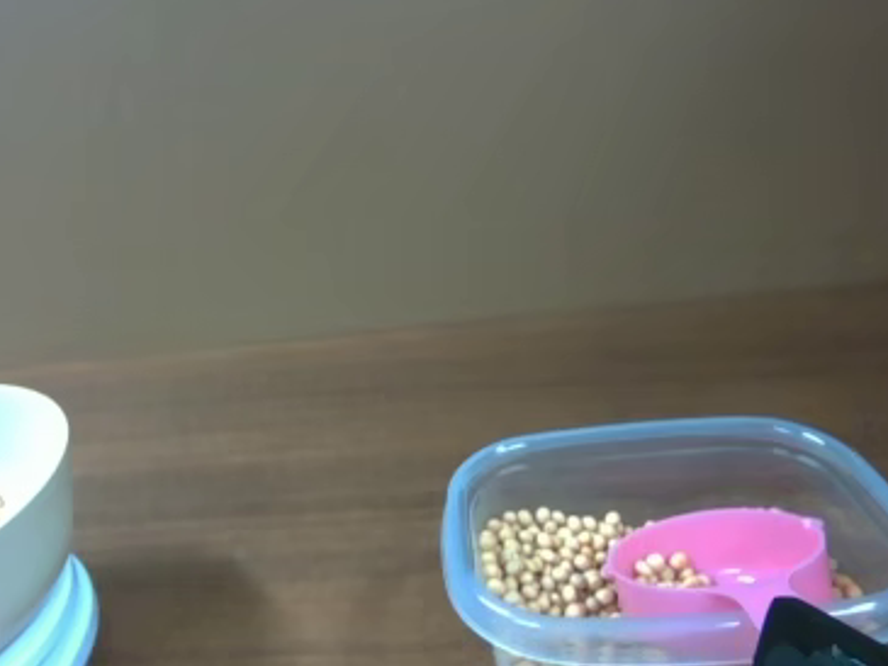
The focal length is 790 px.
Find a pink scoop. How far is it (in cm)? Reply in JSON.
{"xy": [755, 548], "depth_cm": 30.2}
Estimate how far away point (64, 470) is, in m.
0.322
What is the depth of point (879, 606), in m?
0.236
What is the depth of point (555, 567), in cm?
31.9
